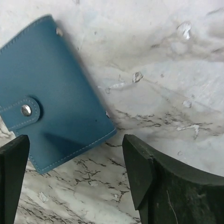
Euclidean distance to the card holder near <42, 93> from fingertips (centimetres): 4
